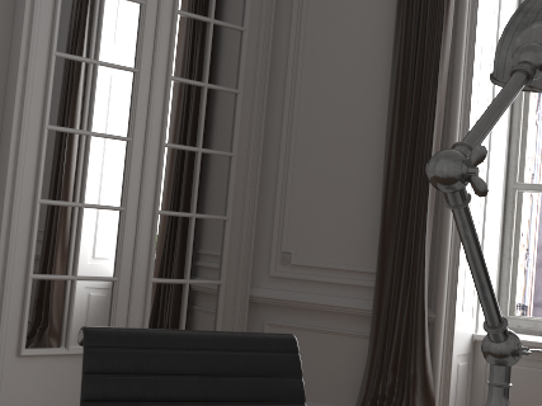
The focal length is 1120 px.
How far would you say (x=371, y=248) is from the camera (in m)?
5.78

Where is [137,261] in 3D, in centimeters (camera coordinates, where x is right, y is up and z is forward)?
(-64, -28, 543)

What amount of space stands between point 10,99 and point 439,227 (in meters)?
2.18

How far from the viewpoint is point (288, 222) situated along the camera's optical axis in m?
6.01

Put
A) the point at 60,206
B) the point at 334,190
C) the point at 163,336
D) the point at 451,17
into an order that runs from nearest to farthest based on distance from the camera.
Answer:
the point at 163,336 → the point at 60,206 → the point at 451,17 → the point at 334,190

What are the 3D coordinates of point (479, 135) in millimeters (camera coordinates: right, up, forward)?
(169, 55, 904)

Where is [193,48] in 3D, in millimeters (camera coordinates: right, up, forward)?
(-391, 780, 5644)

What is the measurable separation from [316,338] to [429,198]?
98cm

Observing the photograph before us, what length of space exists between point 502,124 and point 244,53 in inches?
56.7

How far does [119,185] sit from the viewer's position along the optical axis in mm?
5347

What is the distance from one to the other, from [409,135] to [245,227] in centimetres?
101

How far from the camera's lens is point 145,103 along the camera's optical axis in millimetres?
5429

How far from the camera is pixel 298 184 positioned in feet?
19.7

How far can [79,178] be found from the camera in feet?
17.0

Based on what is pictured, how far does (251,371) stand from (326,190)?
364 centimetres

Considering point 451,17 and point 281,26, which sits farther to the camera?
point 281,26

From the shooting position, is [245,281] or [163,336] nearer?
[163,336]

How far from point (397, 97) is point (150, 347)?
3.62 m

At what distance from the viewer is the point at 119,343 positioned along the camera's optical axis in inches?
86.9

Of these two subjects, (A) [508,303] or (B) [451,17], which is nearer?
(B) [451,17]

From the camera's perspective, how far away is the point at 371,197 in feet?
19.0

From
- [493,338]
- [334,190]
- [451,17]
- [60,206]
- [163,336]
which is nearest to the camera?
[493,338]

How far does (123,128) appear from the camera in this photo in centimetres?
534
